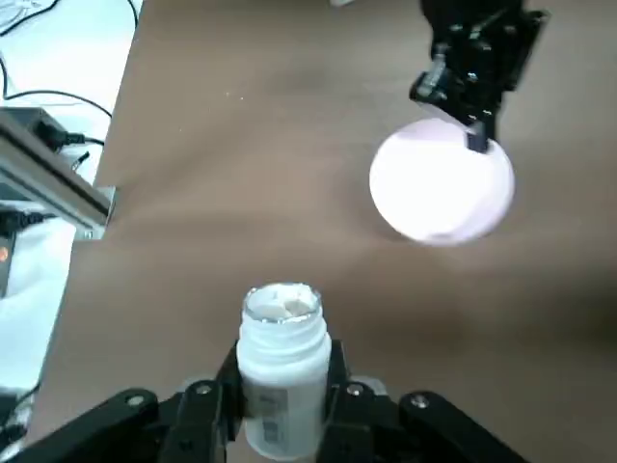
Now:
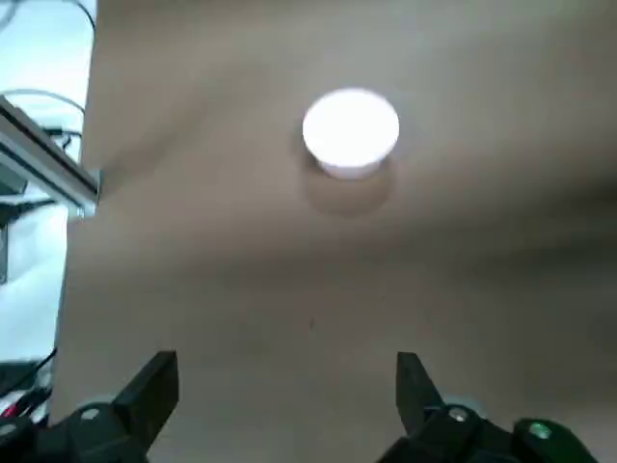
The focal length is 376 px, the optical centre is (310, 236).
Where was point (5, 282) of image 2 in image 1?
[5, 296]
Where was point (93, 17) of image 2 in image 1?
[138, 14]
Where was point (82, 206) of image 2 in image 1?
[90, 227]
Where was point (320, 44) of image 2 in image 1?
[371, 75]
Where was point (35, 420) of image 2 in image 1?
[5, 459]
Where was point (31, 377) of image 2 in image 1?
[7, 413]
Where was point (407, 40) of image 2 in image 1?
hidden
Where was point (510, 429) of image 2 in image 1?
on the gripper
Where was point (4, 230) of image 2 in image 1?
[11, 238]
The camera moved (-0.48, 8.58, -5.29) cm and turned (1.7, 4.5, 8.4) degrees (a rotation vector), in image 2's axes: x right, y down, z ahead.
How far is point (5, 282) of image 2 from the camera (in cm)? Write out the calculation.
Same point in image 1: (5, 296)
Lens distortion: small
Without the rotation = (5, 296) rotated by (-1.7, -4.5, -8.4) degrees = (-36, 362)
Shift in y = 362 - 282 = 80 px
Pixels from centre = 362 - 236 = 126 px
Depth = (focal length · move down - pixels from centre · move ahead) / shift = (376 · 8.58 - 126 · (-5.29)) / 80 = (3226.08 - (-666.54)) / 80 = 3892.62 / 80 = 48.7 cm
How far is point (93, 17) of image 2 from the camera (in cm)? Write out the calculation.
Same point in image 1: (138, 14)
Lens distortion: small
Without the rotation = (138, 14) rotated by (-1.7, -4.5, -8.4) degrees = (73, 50)
Shift in y = 50 - 17 = 33 px
Pixels from centre = 50 - 236 = -186 px
Depth = (focal length · move down - pixels from centre · move ahead) / shift = (376 · 8.58 - (-186) · (-5.29)) / 33 = (3226.08 - 983.94) / 33 = 2242.14 / 33 = 67.9 cm
